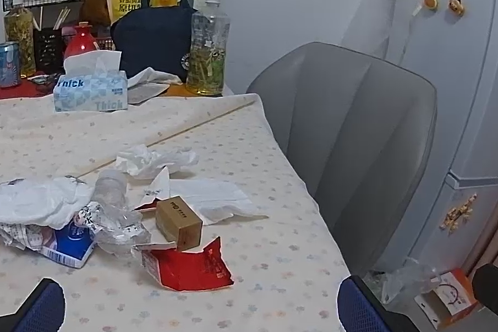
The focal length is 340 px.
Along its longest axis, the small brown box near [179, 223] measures 5.8cm.
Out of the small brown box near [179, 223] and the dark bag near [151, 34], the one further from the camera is the dark bag.
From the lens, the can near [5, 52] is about 68.6cm away.
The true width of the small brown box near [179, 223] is 3.6cm.
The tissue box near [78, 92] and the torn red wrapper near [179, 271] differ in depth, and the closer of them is the torn red wrapper.
